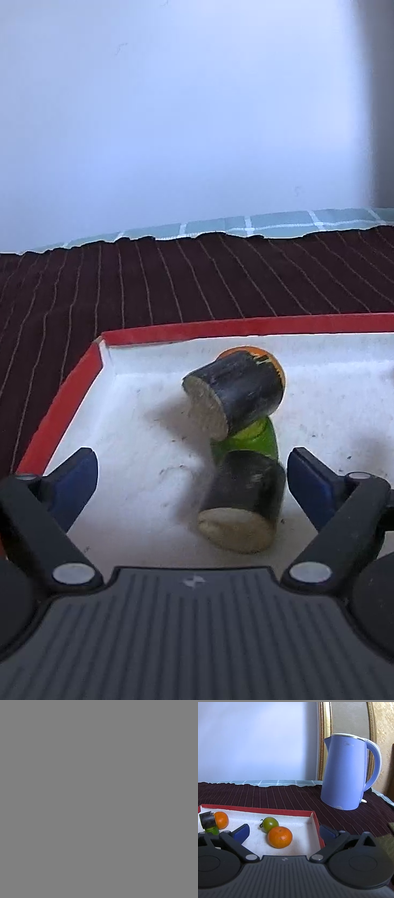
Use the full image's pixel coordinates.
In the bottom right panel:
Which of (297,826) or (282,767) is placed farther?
(282,767)

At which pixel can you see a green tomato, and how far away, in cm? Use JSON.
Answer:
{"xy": [271, 824], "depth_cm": 21.2}

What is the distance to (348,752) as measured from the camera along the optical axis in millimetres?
279

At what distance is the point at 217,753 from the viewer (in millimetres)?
725

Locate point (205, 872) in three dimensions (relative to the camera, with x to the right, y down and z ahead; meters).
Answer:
(-0.043, 0.036, 0.033)

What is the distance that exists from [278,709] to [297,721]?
0.542 feet

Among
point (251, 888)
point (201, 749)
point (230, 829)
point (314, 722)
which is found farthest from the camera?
point (201, 749)

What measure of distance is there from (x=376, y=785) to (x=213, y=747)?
138.4 centimetres

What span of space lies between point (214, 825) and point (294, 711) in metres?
0.79

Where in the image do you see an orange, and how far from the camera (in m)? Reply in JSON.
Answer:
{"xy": [280, 837], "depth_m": 0.183}

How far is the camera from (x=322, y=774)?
26.49 inches

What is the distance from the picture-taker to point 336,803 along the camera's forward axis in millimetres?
340

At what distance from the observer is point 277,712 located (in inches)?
23.48

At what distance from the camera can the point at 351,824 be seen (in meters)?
0.27

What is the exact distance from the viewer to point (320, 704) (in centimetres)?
47.9

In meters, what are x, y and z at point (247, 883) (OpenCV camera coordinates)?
(-0.020, 0.037, 0.035)

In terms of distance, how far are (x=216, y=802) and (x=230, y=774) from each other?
0.59 metres

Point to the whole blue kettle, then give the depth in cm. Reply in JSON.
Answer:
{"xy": [343, 772], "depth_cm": 30.5}

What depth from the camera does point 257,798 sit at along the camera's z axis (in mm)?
374

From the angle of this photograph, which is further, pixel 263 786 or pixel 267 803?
pixel 263 786
